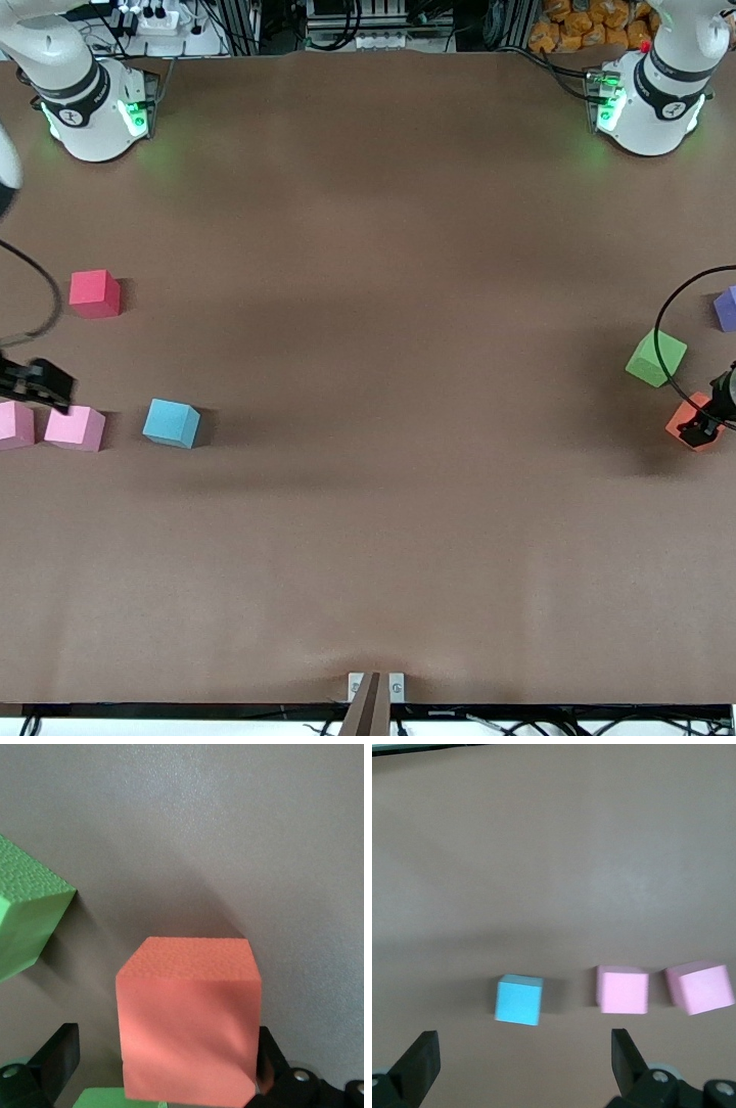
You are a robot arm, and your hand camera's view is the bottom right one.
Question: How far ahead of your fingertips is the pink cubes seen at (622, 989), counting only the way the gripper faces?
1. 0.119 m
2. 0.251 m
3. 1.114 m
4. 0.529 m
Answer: 2.

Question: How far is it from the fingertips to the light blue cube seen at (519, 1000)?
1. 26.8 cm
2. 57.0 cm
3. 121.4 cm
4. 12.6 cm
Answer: 1.

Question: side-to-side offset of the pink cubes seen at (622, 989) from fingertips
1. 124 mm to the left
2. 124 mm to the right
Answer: 2.

